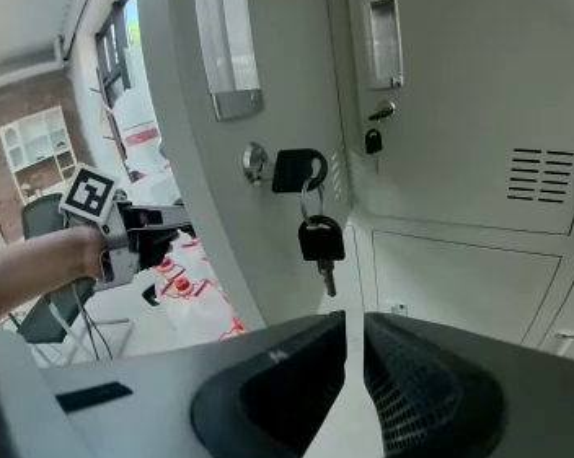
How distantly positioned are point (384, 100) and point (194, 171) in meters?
0.24

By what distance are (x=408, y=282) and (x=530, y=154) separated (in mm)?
261

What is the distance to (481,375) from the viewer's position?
0.190 feet

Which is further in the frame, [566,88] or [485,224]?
[485,224]

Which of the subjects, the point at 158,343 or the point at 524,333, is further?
the point at 158,343

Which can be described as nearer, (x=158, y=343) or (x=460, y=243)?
(x=460, y=243)

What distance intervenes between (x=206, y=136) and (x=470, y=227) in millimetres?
311

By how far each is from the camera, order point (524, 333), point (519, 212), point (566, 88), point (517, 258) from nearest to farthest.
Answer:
point (566, 88) < point (519, 212) < point (517, 258) < point (524, 333)

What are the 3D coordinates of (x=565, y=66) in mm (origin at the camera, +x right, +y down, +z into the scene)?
(254, -150, 105)

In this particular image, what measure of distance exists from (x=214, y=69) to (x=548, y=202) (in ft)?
1.11

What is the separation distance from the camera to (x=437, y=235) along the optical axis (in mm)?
292

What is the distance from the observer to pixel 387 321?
0.10 meters

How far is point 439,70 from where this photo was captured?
19.0 centimetres

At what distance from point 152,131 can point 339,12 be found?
59.85 inches

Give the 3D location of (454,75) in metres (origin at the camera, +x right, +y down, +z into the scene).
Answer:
(0.166, -0.157, 0.183)

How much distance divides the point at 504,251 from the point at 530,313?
0.14m

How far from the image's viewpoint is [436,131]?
0.742ft

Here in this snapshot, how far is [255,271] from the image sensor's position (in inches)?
5.08

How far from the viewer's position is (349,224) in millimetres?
372

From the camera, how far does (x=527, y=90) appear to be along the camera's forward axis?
0.14 meters

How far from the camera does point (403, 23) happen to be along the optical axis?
18.5 centimetres

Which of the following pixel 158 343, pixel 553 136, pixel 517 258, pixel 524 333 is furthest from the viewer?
pixel 158 343

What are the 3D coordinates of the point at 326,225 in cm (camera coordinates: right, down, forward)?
(2.0, -0.1, 12.6)
